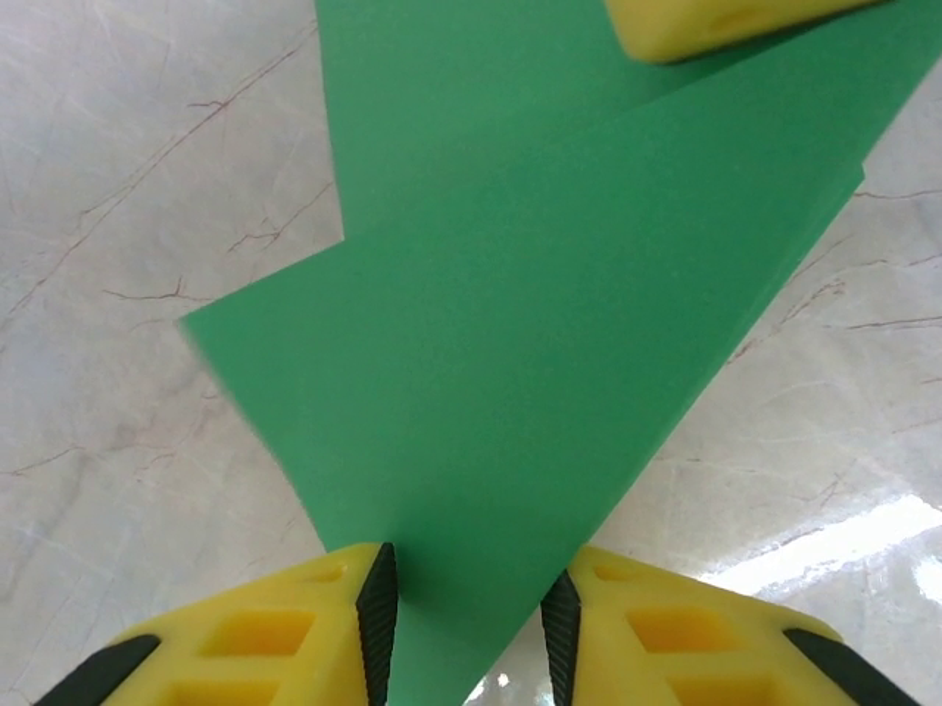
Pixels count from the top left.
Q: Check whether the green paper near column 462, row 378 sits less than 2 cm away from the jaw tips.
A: no
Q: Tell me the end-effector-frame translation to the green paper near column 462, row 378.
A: 0.1 cm to the left; 2.3 cm up; 2.4 cm forward
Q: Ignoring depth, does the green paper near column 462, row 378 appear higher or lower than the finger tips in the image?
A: higher
